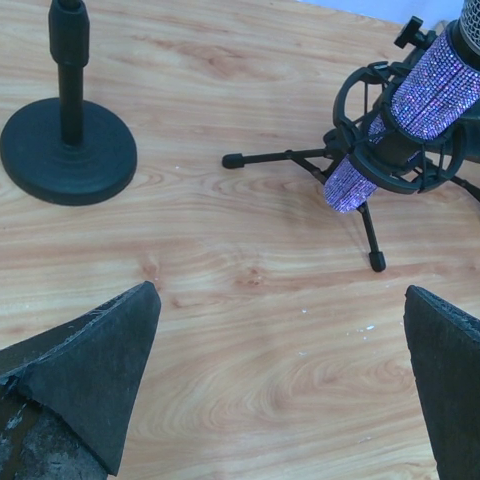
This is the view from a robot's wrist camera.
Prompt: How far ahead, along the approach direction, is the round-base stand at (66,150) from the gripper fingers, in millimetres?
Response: 211 mm

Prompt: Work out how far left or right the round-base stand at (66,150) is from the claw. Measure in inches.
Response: 7.2 in to the left

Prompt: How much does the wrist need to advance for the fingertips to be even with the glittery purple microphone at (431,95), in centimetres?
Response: 14.4 cm

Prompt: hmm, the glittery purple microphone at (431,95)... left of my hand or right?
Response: Right

